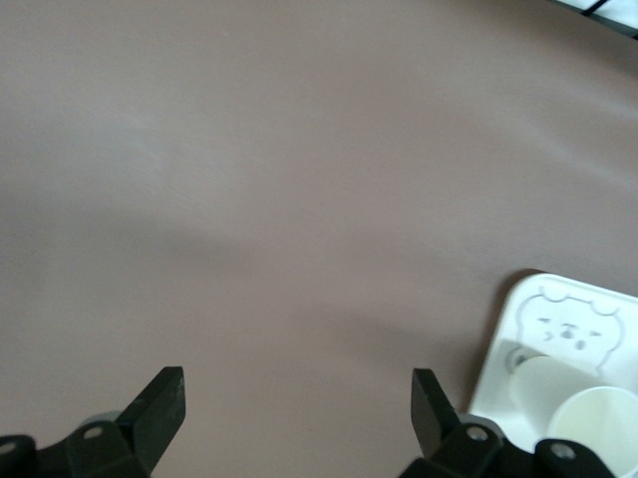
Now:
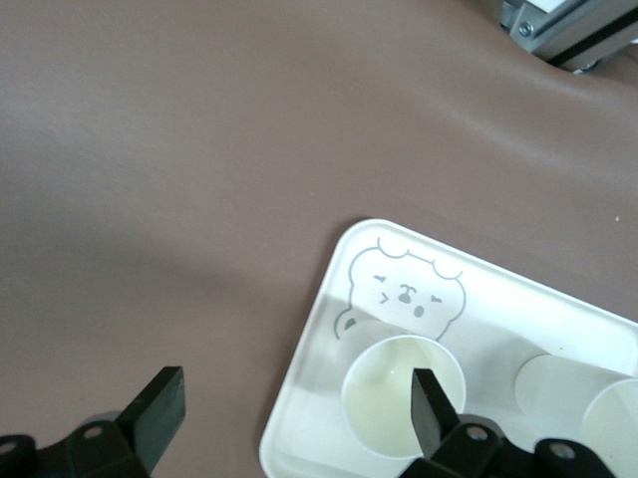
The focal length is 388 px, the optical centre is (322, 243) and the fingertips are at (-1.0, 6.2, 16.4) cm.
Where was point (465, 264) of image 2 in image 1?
[622, 302]
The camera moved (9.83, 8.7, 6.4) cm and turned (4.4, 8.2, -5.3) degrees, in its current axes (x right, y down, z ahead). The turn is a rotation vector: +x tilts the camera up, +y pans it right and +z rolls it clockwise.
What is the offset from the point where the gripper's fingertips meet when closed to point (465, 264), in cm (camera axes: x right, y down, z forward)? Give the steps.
In image 1: (622, 302)
Lens distortion: small
Corrected for the turn = (622, 302) rotated by (-4.4, -8.2, 5.3) degrees = (538, 349)
Parallax in y = 349 - 264 = 85 px
Pixels from centre = 349 - 243 = 106 px
Depth = (focal length * move down - pixels from centre * move ahead) / parallax = (388 * 8.7 - 106 * 6.4) / 85 = (3375.6 - 678.4) / 85 = 2697.2 / 85 = 31.7 cm
Right of the camera = (x - centre x) * depth / focal length = (465 - 322) * 31.7 / 388 = 11.7 cm
Down from the camera = (y - centre y) * depth / focal length = (264 - 243) * 31.7 / 388 = 1.7 cm
Offset = (right, down, depth) - fingertips = (11.7, 1.7, 31.7) - (-1.0, 6.2, 16.4) = (12.7, -4.5, 15.3) cm
Between the fingers? no
